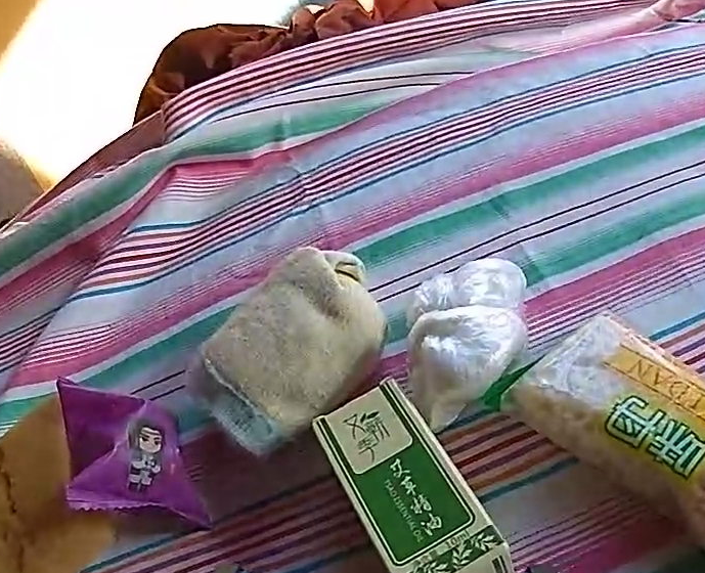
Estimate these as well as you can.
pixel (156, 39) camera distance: 31.4 in
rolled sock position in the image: (290, 347)
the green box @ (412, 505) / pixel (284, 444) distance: 2.4 in
